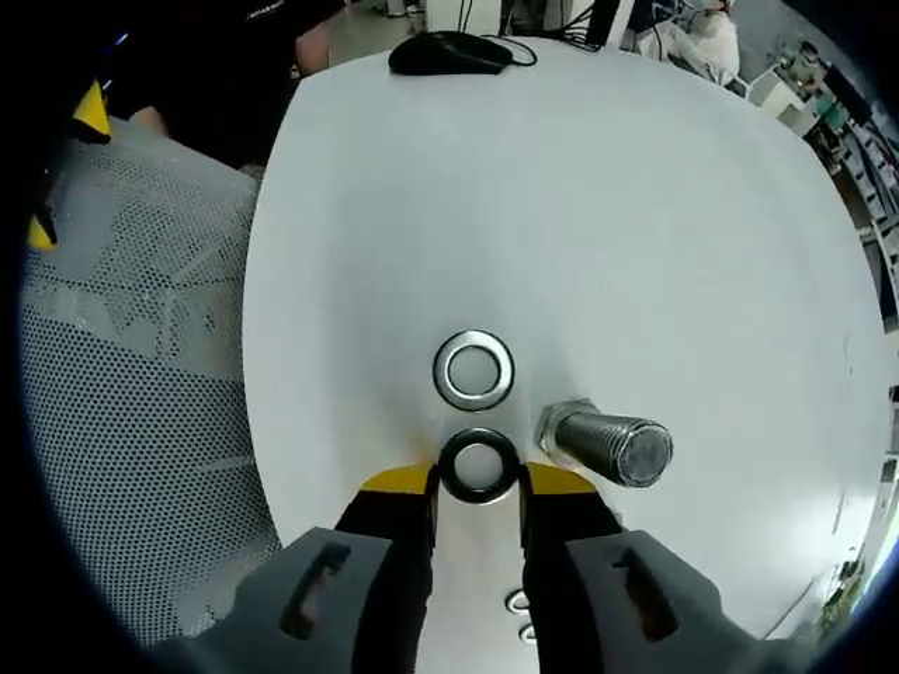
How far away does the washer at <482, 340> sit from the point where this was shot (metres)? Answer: Approximately 0.137 metres.
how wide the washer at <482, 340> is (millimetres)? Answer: About 36 millimetres across.
